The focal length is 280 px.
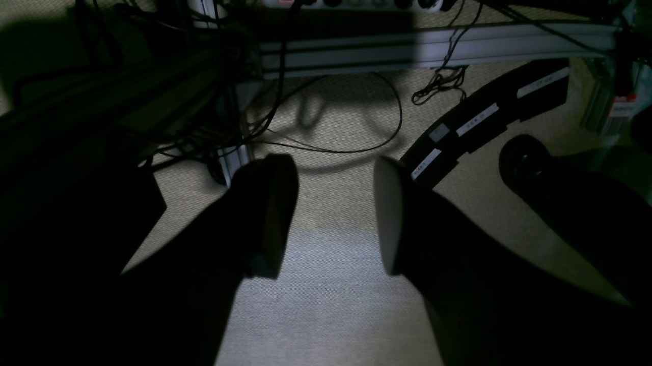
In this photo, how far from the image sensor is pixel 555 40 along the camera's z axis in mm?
497

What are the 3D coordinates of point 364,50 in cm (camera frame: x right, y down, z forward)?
(6.2, -22.6, 47.2)

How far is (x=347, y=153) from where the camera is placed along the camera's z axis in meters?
0.670

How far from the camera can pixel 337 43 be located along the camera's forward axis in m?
0.467

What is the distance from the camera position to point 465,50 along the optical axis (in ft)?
1.614

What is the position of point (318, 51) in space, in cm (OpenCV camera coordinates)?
(-1.6, -22.2, 46.8)

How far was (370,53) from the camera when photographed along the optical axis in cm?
47.4

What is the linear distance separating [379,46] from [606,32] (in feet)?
1.363

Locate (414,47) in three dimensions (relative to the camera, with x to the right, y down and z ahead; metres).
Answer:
(0.150, -0.236, 0.481)

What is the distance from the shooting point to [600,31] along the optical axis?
0.491m

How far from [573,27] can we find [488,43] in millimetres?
155

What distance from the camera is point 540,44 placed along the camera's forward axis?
49.9cm

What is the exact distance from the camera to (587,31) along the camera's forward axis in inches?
19.34

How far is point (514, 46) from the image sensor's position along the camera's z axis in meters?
0.497
